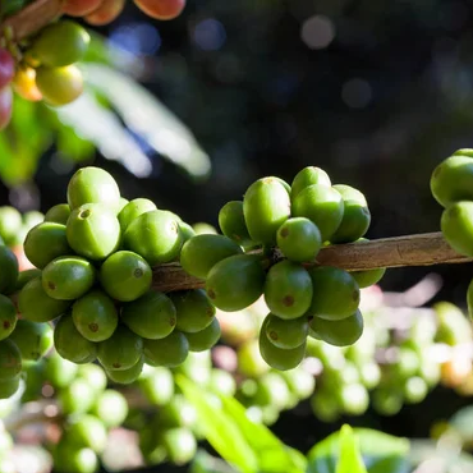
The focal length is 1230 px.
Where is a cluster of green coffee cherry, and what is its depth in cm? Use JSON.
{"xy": [113, 280], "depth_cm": 25.6}
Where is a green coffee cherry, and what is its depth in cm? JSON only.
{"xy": [266, 209], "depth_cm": 25.0}
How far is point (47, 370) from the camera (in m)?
0.41
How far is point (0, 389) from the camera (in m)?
0.29
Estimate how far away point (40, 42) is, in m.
0.34
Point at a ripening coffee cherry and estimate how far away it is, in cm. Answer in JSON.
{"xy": [60, 44], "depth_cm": 33.4}
